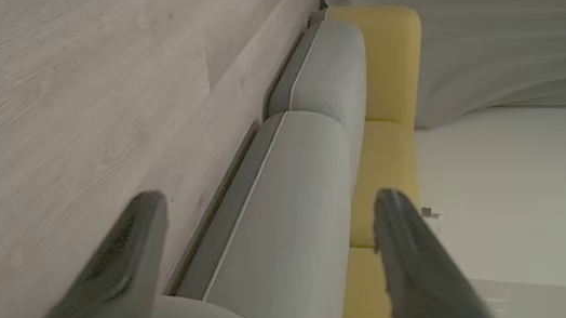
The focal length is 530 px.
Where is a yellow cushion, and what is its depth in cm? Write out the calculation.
Location: (390, 25)
Opposite edges: (373, 5), (373, 119)
Size in pixels = 119 - 5 = 114 px
Physical size: about 67.9 cm
Distance = focal length * physical size / size in pixels = 530 * 67.9 / 114 = 315.7 cm
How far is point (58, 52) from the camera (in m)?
0.787
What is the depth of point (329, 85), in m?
2.140
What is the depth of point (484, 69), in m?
3.809
